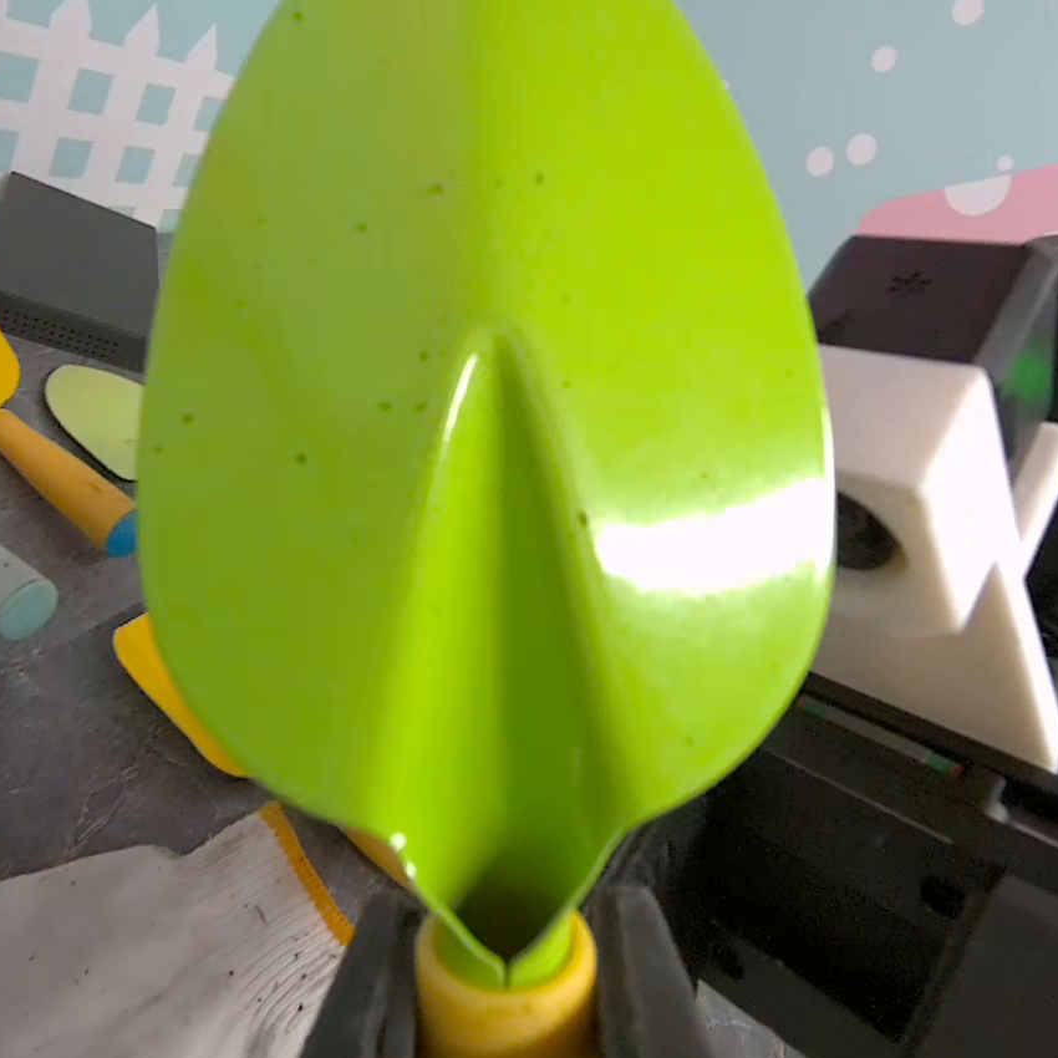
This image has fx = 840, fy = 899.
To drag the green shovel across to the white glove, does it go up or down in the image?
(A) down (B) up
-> (A)
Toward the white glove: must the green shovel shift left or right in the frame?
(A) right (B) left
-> (B)
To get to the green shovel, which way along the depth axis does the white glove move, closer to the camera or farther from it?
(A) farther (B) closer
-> (B)
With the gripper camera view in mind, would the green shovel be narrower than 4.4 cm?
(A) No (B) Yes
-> (A)
